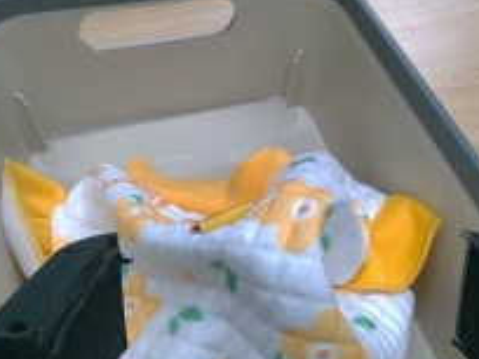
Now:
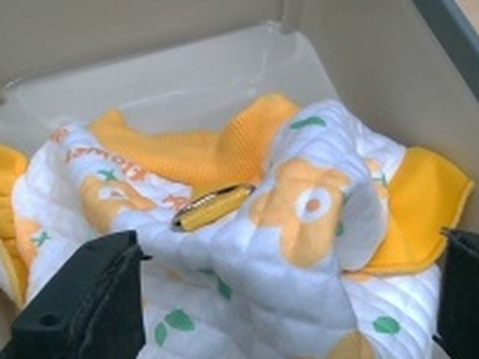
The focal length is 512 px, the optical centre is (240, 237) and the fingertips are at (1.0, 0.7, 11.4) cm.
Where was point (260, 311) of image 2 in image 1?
[259, 291]
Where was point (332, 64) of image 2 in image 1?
[326, 132]
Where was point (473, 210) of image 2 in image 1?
[441, 244]
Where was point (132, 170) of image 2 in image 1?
[157, 198]
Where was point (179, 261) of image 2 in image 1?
[196, 256]
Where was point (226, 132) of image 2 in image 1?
[236, 172]
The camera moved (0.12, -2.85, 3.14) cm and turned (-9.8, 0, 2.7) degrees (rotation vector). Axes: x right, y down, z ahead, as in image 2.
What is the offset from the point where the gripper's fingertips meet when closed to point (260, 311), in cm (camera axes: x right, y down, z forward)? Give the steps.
Same point in image 1: (259, 291)
Lens distortion: small
With the camera's turn undone = (259, 291) rotated by (9.8, 0, -2.7) degrees = (259, 202)
Shift in y = 202 - 311 = -109 px
Pixels from centre = 202 - 237 = -35 px
Depth = (focal length * move down - pixels from centre * move ahead) / shift = (512 * (-2.85) - (-35) * 3.14) / (-109) = (-1459.2 - (-109.9)) / (-109) = -1349.3 / (-109) = 12.4 cm
Right of the camera = (x - centre x) * depth / focal length = (260 - 240) * 12.4 / 512 = 0.5 cm
Down from the camera = (y - centre y) * depth / focal length = (311 - 237) * 12.4 / 512 = 1.8 cm
From the fingertips = (right, down, depth) - fingertips = (0.5, 1.8, 12.4) - (1.0, 0.7, 11.4) = (-0.5, 1.1, 1.0) cm
Between the fingers? maybe
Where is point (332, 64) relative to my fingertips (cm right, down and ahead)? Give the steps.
Same point in image 1: (326, 132)
Lens distortion: small
With the camera's turn undone = (326, 132) rotated by (9.8, 0, -2.7) degrees = (323, 32)
Shift in y = 32 - 64 = -32 px
Pixels from centre = 32 - 237 = -205 px
Depth = (focal length * move down - pixels from centre * move ahead) / shift = (512 * (-2.85) - (-205) * 3.14) / (-32) = (-1459.2 - (-643.7)) / (-32) = -815.5 / (-32) = 25.5 cm
Right of the camera = (x - centre x) * depth / focal length = (332 - 240) * 25.5 / 512 = 4.6 cm
Down from the camera = (y - centre y) * depth / focal length = (64 - 237) * 25.5 / 512 = -8.6 cm
From the fingertips = (right, down, depth) - fingertips = (4.6, -8.6, 25.5) - (1.0, 0.7, 11.4) = (3.6, -9.3, 14.1) cm
Between the fingers? no
